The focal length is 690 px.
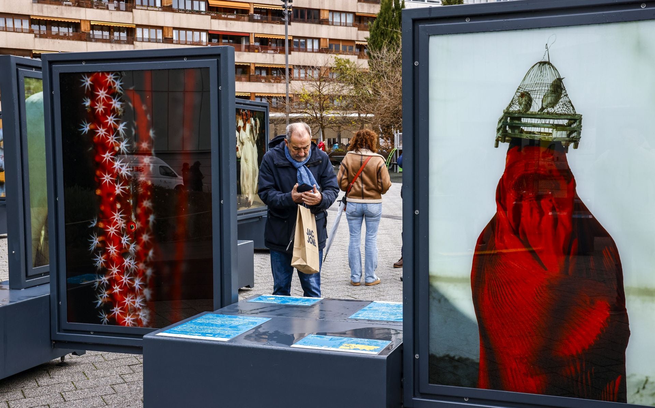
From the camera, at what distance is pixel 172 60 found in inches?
153

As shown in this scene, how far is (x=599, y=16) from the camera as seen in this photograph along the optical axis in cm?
265

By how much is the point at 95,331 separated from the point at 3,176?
9788mm

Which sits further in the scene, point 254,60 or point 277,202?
point 254,60

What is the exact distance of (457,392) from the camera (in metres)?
3.01

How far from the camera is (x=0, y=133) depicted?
1202 centimetres

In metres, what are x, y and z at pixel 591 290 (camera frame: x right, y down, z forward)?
(1.07, 0.35, 2.79)

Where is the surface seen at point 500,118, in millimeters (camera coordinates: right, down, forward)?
(716, -352, 2832)

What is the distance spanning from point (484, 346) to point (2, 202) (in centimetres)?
1119

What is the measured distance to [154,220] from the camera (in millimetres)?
4117

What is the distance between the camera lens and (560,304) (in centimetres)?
285

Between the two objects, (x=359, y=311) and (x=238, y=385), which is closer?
(x=238, y=385)

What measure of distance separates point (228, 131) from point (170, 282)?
101 cm

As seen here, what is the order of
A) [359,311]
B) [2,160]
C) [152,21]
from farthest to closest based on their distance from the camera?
[152,21] → [2,160] → [359,311]

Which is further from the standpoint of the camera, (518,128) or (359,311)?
(359,311)

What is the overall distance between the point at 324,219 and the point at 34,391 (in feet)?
7.78

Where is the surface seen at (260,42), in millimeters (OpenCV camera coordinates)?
(-6473, -15660, 66500)

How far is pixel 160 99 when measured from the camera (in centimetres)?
396

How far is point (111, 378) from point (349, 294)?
10.6 feet

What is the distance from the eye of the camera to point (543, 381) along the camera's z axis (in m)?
2.88

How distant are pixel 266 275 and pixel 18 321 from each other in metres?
4.49

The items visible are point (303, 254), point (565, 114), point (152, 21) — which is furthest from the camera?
point (152, 21)

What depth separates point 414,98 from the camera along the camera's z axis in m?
2.95
